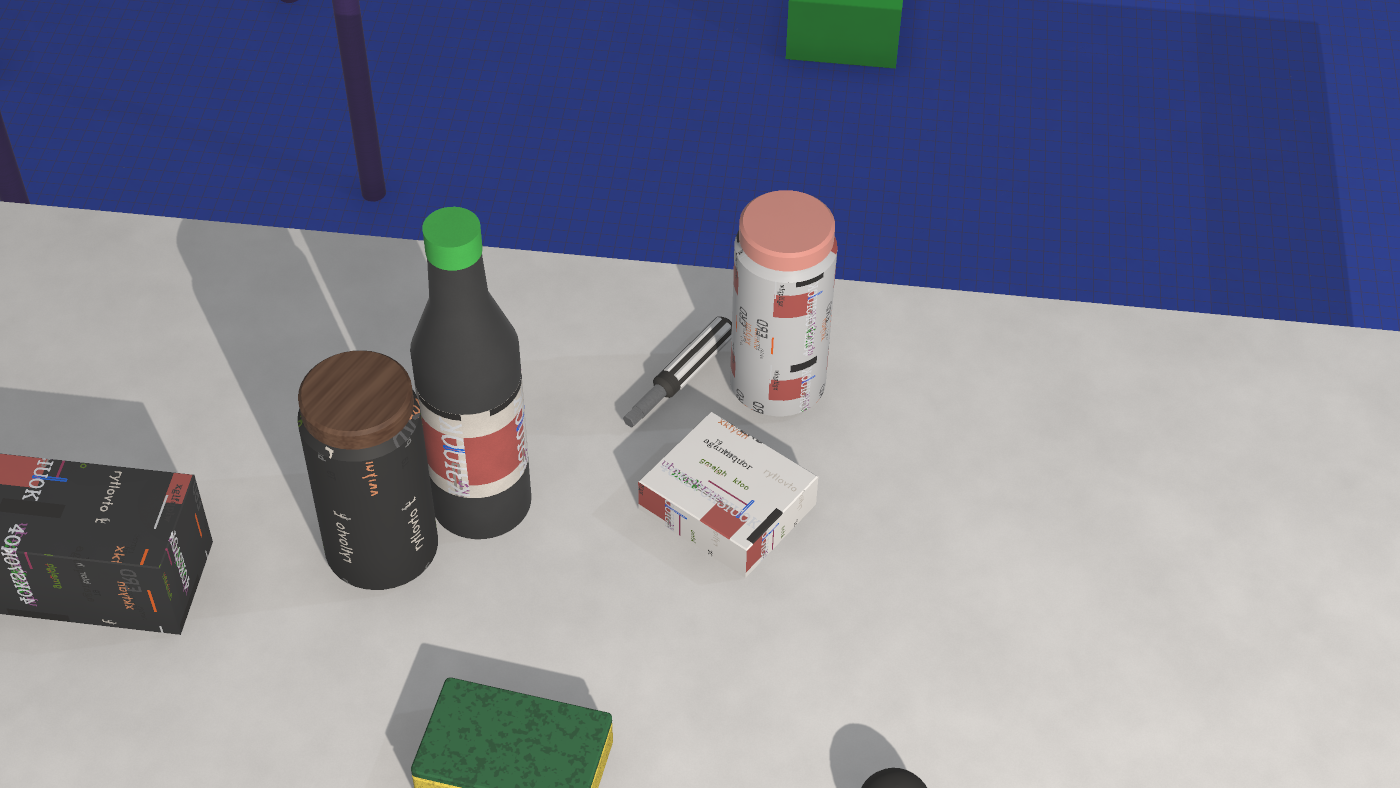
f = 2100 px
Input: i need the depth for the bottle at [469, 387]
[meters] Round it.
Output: 1.1 m
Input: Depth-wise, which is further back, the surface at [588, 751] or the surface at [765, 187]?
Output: the surface at [765, 187]
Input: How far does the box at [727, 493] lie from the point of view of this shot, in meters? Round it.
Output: 1.2 m
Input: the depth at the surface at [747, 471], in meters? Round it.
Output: 1.2 m
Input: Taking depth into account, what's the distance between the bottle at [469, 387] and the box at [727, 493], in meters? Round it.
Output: 0.2 m
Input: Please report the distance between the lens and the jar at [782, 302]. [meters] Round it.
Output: 1.2 m
